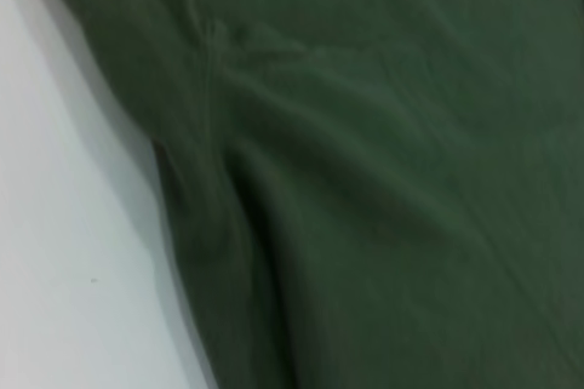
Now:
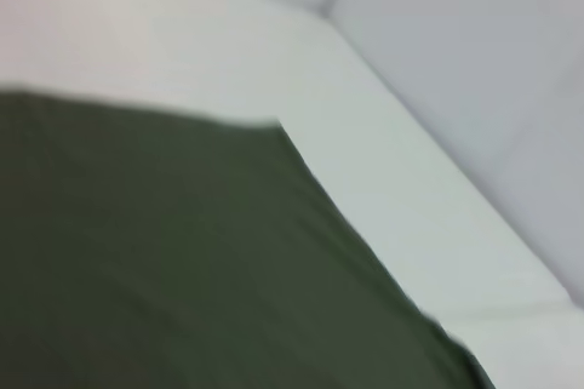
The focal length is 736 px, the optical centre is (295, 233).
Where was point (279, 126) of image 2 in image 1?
out of view
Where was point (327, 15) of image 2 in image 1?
out of view
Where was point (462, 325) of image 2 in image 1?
out of view
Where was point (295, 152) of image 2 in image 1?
out of view
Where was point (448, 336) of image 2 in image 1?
out of view
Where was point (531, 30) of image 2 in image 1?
out of view
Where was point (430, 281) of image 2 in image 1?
out of view
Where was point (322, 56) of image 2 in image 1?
out of view
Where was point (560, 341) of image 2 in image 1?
out of view
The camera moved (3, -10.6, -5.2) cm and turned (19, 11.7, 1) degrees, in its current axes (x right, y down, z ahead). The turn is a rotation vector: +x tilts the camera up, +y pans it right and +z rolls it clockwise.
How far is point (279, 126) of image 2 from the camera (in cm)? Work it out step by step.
Match in image 1: out of view, so can't triangulate
Depth ≈ 77.0 cm
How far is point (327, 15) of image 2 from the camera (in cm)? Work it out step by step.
Match in image 1: out of view, so can't triangulate
Depth ≈ 116.3 cm
